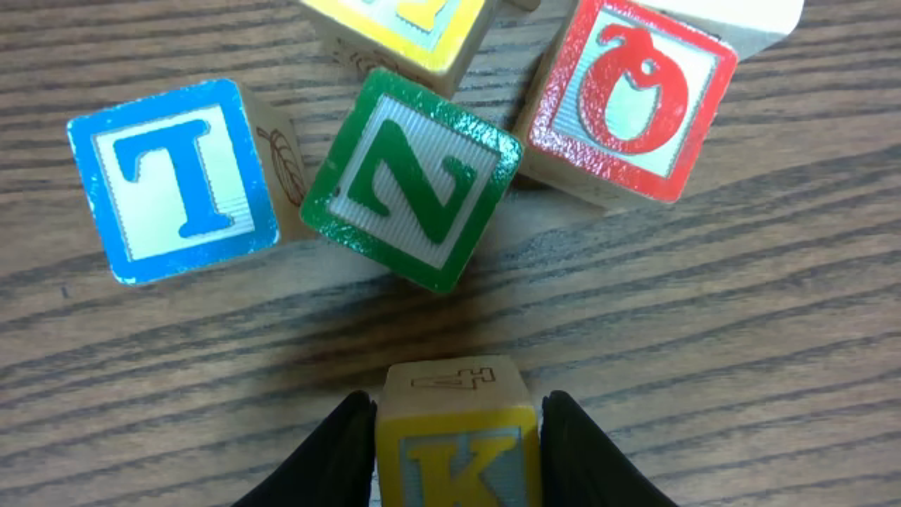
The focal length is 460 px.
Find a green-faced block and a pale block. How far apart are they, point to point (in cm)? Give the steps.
Green-faced block: pixel (420, 162), depth ≈ 7.8 cm
Pale block: pixel (455, 417), depth ≈ 8.1 cm
Gap in the image plane ≈ 4.5 cm
Depth gap = 8.1 - 7.8 = 0.3 cm
Straight-line distance = √(gap in the image plane² + depth gap²) = √(4.5² + 0.3²) = 4.5 cm
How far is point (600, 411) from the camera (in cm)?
11.4
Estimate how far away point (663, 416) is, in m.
0.12
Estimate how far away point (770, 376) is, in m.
0.12
